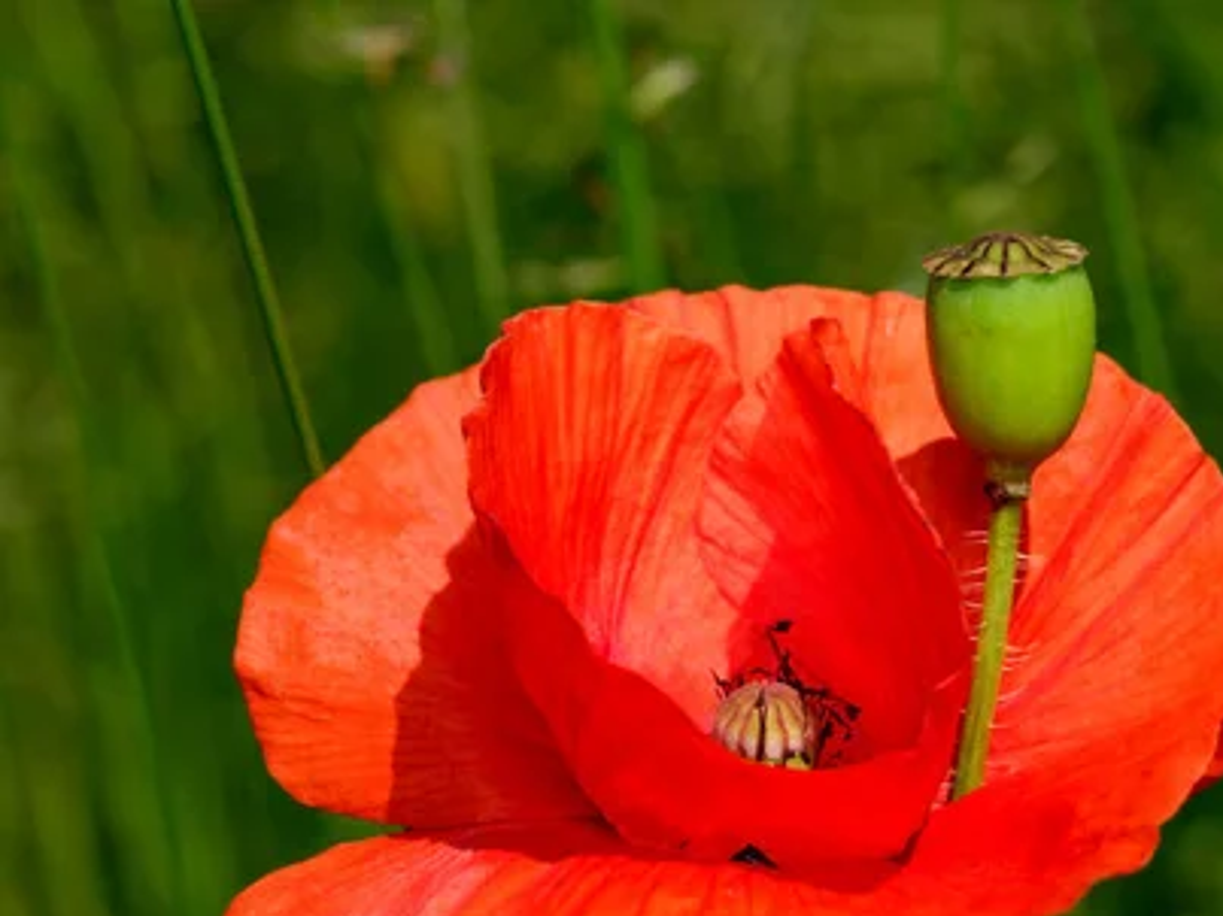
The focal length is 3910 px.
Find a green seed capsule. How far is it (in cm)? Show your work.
Location: (1012, 344)
Endpoints: (1002, 232), (1018, 480)
Apparent span = sqrt((1018 - 1002)^2 + (480 - 232)^2) = 249 px
Physical span: about 1.6 cm
Distance = focal length * physical span / apparent span = 3910 * 1.6 / 249 = 25.1 cm
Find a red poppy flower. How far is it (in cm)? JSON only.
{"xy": [614, 635], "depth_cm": 29.1}
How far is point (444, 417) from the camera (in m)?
0.297
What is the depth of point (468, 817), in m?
0.281
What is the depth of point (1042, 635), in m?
0.287
